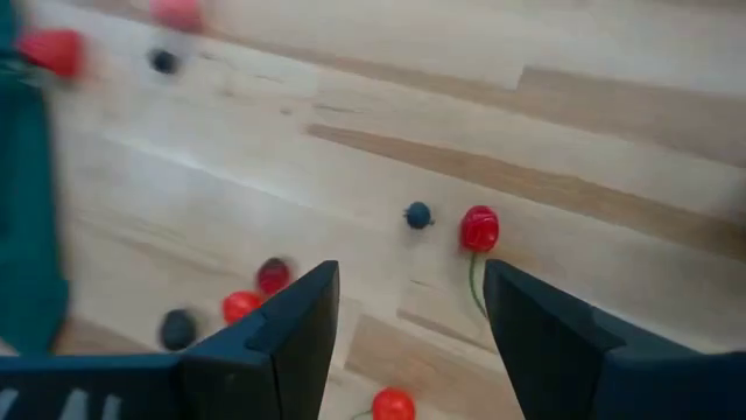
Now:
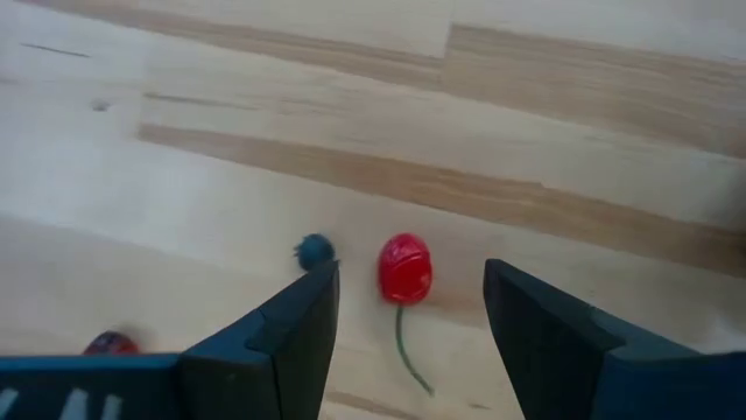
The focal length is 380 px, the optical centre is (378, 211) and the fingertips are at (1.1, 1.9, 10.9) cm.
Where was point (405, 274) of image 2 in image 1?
[479, 230]
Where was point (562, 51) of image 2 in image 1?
[605, 87]
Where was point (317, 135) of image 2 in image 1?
[427, 137]
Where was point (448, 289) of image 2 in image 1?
[509, 248]
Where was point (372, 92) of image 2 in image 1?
[467, 110]
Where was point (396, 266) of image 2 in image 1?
[473, 224]
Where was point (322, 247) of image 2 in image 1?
[423, 211]
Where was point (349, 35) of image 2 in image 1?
[454, 72]
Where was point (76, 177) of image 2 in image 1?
[266, 157]
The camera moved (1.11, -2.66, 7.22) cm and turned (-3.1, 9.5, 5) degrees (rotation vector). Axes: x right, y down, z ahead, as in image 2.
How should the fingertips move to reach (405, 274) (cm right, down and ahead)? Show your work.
Match in image 1: (479, 230)
Lens distortion: small
Corrected for the turn = (479, 230) rotated by (3.1, -9.5, -5) degrees = (414, 203)
Disparity in y = 203 - 274 = -71 px
Pixels from centre = 203 - 211 = -8 px
Depth = (focal length * move down - pixels from centre * move ahead) / disparity = (380 * (-2.66) - (-8) * 7.22) / (-71) = (-1010.8 - (-57.76)) / (-71) = -953.04 / (-71) = 13.4 cm
Right of the camera = (x - centre x) * depth / focal length = (405 - 378) * 13.4 / 380 = 1.0 cm
Down from the camera = (y - centre y) * depth / focal length = (274 - 211) * 13.4 / 380 = 2.2 cm
Offset = (right, down, depth) - fingertips = (1.0, 2.2, 13.4) - (1.1, 1.9, 10.9) = (-0.1, 0.3, 2.5) cm
Between the fingers? no
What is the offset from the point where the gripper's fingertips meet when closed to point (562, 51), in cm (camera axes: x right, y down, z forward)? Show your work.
Match in image 1: (605, 87)
Lens distortion: small
Corrected for the turn = (605, 87) rotated by (3.1, -9.5, -5) degrees = (519, 59)
Disparity in x = 519 - 562 = -43 px
Pixels from centre = 519 - 378 = 141 px
Depth = (focal length * move right - pixels from centre * move ahead) / disparity = (380 * 1.11 - 141 * 7.22) / (-43) = (421.8 - 1018.02) / (-43) = -596.22 / (-43) = 13.9 cm
Right of the camera = (x - centre x) * depth / focal length = (562 - 378) * 13.9 / 380 = 6.7 cm
Down from the camera = (y - centre y) * depth / focal length = (51 - 211) * 13.9 / 380 = -5.9 cm
Offset = (right, down, depth) - fingertips = (6.7, -5.9, 13.9) - (1.1, 1.9, 10.9) = (5.6, -7.8, 3.0) cm
Between the fingers? no
